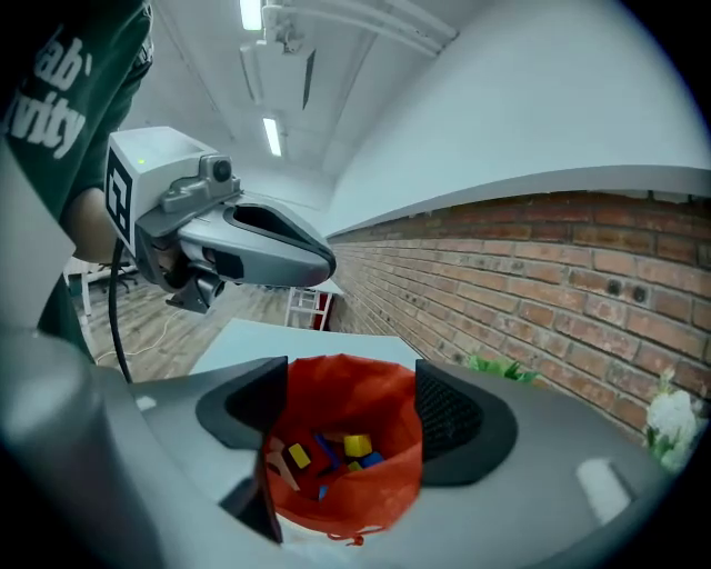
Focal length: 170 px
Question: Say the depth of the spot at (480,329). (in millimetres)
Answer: 495

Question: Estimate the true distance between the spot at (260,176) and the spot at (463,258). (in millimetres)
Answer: 4368

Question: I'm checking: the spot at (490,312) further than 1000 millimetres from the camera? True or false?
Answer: false

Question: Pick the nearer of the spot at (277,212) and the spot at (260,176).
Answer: spot at (277,212)

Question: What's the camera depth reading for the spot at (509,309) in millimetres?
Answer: 412

